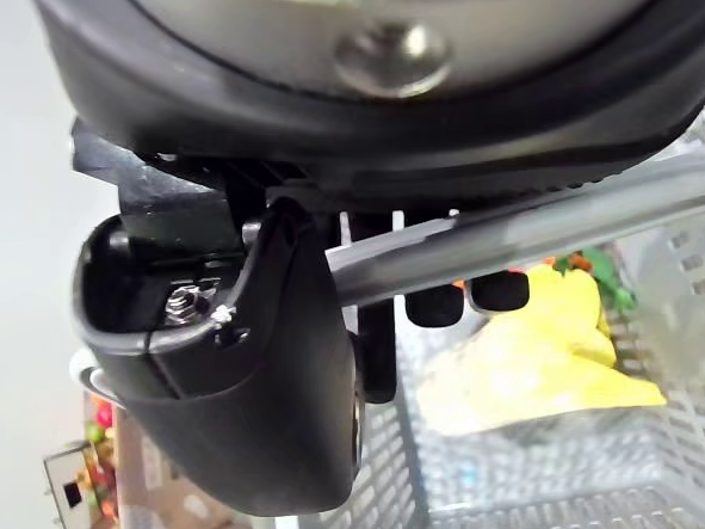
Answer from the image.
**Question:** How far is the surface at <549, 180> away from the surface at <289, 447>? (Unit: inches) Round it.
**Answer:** 3 inches.

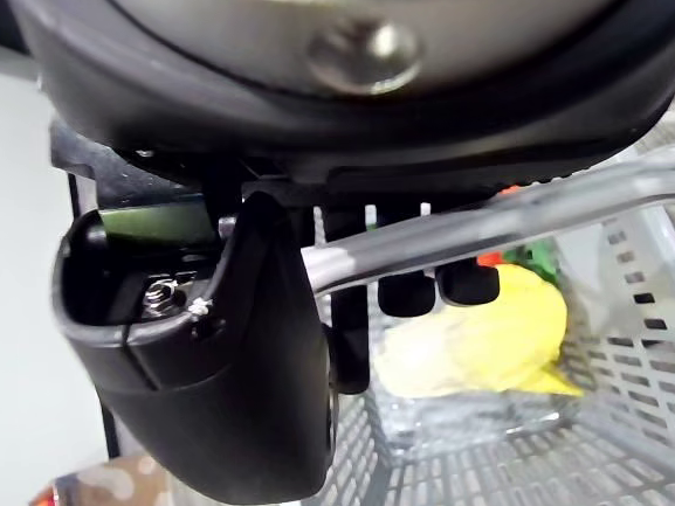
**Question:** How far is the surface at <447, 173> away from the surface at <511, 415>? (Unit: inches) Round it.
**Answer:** 14 inches.

